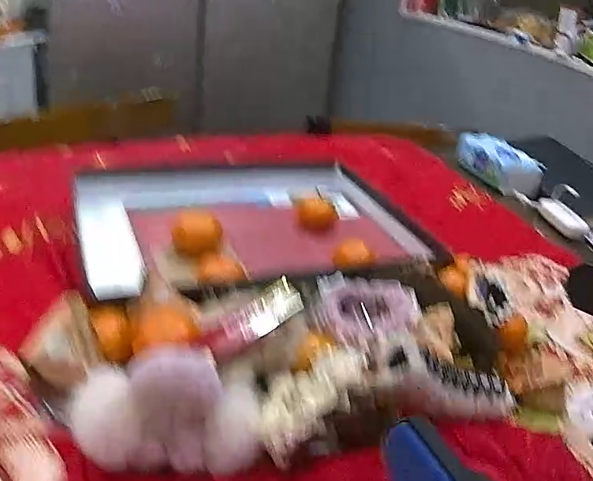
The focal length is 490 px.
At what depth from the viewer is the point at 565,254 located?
1.899ft

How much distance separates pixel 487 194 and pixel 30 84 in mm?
1509

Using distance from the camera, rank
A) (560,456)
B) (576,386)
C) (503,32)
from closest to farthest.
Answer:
(560,456) < (576,386) < (503,32)

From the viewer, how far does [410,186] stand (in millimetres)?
670

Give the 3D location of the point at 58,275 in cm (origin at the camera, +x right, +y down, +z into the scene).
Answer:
(-19.1, 2.7, 35.5)

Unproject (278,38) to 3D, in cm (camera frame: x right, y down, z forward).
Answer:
(-3.1, -63.5, 143.2)

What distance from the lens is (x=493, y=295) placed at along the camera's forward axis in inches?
15.19

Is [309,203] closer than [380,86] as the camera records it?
Yes

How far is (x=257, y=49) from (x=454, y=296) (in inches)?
49.45

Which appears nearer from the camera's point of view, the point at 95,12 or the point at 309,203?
the point at 309,203

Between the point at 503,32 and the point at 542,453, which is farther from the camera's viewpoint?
the point at 503,32

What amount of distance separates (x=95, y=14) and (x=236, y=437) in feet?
4.14

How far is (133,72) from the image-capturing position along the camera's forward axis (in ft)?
4.16

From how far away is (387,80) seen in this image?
1.43 metres

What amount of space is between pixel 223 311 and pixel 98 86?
1184mm

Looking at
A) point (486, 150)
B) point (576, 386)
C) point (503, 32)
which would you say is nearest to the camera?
point (576, 386)

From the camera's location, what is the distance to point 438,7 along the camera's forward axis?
1.24m

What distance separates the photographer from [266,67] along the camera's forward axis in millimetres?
1464

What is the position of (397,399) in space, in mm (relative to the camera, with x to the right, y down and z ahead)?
(61, 89, 264)

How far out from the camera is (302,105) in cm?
159.1

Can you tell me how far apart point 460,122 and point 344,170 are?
0.78m

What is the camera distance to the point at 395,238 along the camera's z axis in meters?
0.51

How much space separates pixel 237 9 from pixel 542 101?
0.88 m
